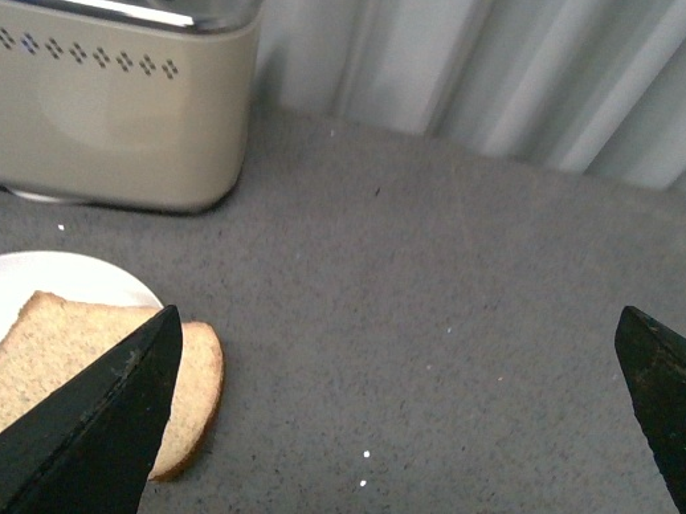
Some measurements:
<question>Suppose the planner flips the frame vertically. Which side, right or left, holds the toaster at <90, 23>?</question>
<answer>left</answer>
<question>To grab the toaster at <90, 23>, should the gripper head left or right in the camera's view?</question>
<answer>left</answer>
